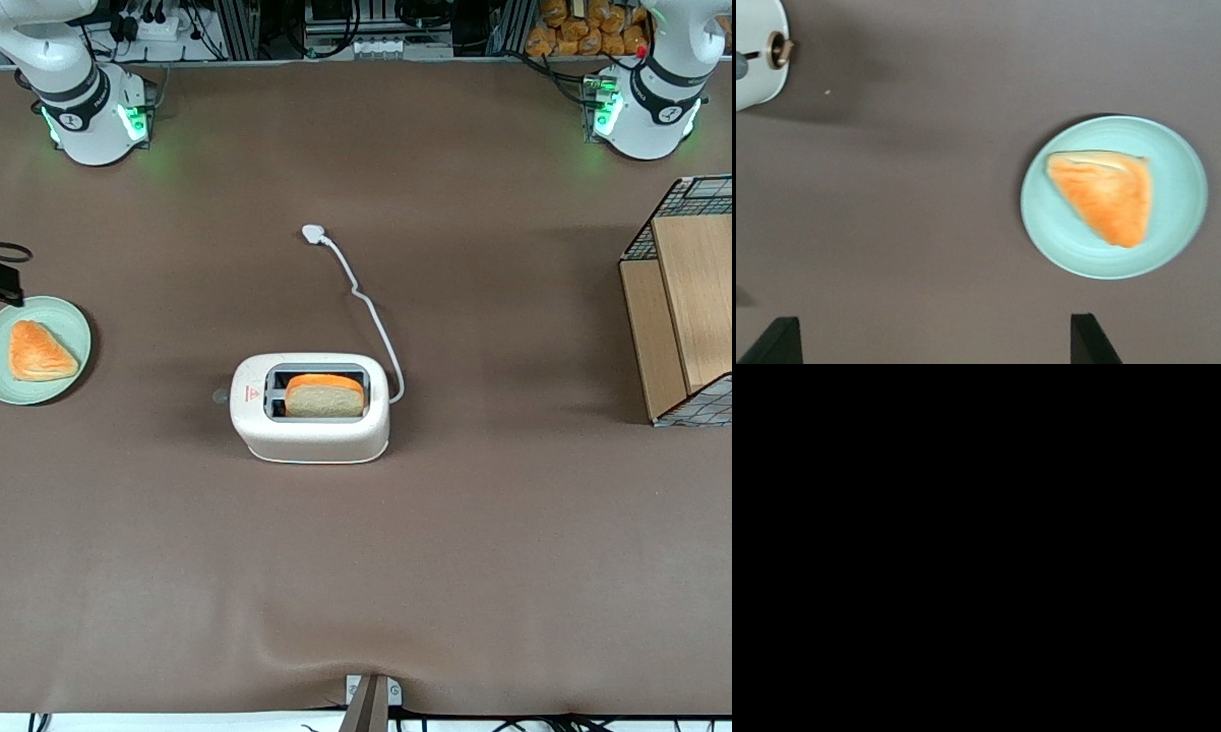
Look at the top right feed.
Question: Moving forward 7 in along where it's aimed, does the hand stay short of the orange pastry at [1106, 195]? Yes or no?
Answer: yes

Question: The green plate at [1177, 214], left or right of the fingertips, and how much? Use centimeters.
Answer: 24.6 cm right

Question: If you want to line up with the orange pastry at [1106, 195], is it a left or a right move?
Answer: right

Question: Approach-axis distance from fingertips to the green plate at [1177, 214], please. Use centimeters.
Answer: roughly 36.1 cm

